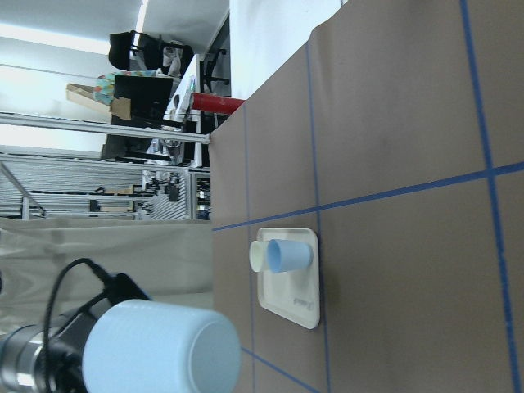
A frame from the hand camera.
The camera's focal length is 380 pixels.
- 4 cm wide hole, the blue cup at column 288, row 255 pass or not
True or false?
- False.
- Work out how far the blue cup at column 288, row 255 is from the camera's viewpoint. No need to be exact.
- 81 cm.
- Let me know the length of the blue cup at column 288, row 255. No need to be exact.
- 10 cm.
